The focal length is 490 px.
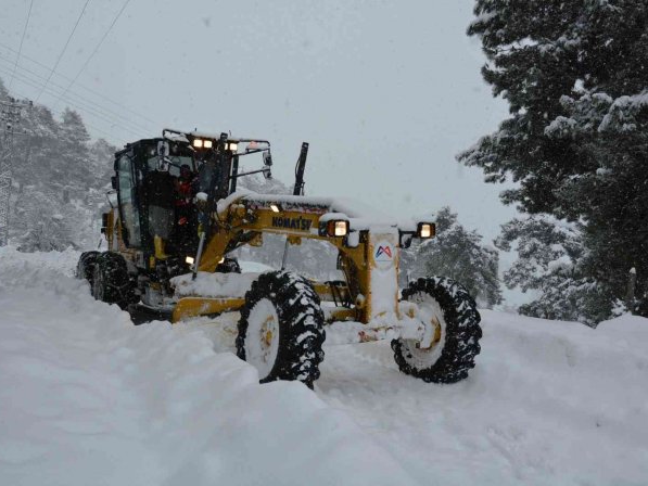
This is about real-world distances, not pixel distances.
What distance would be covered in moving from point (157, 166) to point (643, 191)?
8327 mm

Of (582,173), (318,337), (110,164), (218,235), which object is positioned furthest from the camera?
(110,164)

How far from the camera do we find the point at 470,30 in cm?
1152

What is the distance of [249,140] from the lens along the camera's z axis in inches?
257

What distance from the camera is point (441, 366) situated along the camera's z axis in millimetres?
4818

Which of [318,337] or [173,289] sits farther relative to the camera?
[173,289]

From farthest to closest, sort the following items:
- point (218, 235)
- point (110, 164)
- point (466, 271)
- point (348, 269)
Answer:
point (110, 164) → point (466, 271) → point (218, 235) → point (348, 269)

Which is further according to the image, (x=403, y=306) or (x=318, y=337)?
(x=403, y=306)

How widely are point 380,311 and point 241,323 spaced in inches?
52.3

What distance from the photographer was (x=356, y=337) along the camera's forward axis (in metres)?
4.37

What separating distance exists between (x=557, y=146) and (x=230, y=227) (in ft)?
25.2

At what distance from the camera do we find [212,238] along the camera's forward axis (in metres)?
6.57

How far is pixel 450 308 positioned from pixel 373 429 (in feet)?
5.28

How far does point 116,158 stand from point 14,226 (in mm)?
42480

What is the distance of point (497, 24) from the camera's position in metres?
11.1

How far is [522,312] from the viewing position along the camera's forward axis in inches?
574

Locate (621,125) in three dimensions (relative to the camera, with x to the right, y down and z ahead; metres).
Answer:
(4.80, -1.90, 7.88)

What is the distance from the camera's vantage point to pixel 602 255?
937 cm

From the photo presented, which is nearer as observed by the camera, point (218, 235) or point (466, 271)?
point (218, 235)

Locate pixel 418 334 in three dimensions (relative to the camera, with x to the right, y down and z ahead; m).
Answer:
(0.92, 0.89, 4.77)

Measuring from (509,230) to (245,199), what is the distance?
1675 cm

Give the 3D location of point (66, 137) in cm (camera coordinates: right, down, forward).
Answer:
(-2577, -1060, 5018)

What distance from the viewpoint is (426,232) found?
475cm
